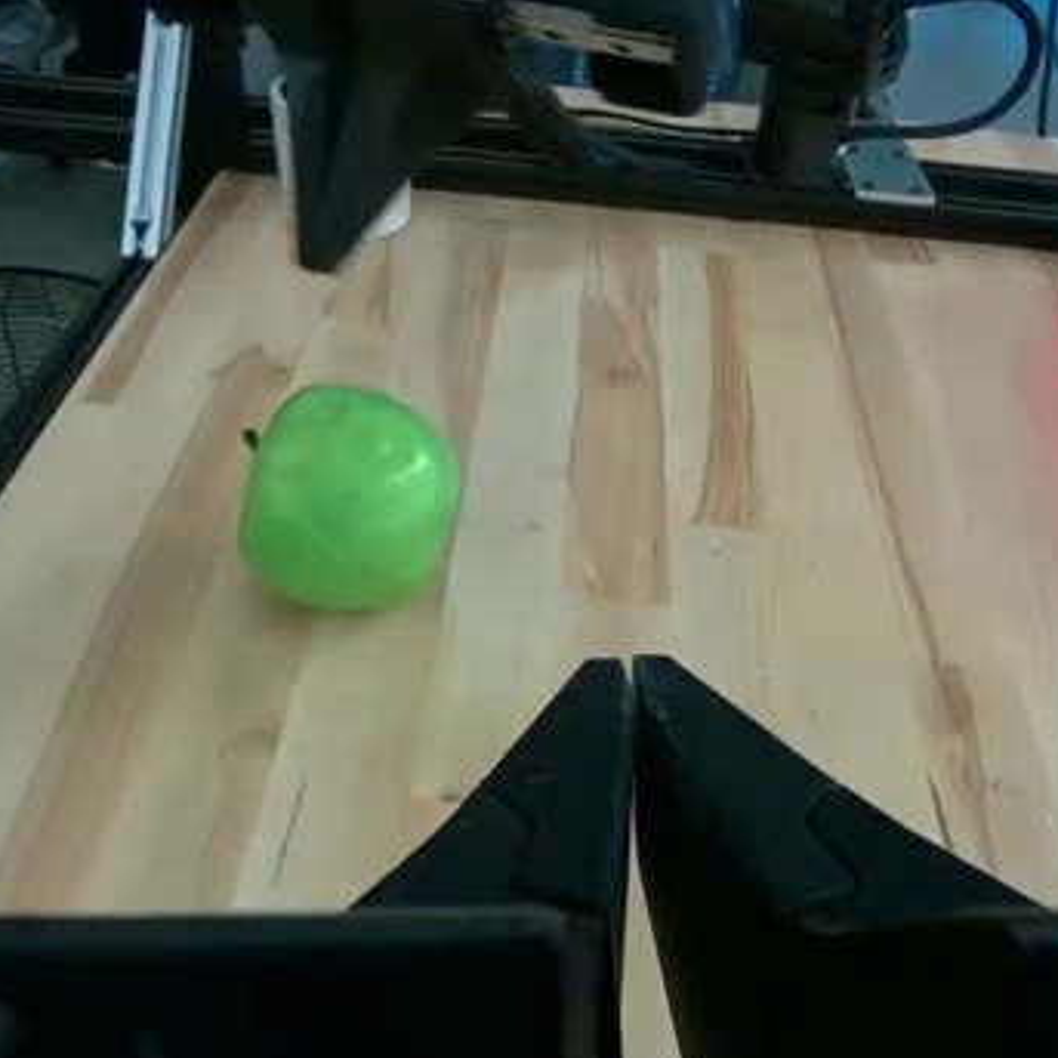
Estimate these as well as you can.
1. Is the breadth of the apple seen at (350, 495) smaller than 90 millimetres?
yes
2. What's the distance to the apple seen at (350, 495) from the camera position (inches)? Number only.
13.1
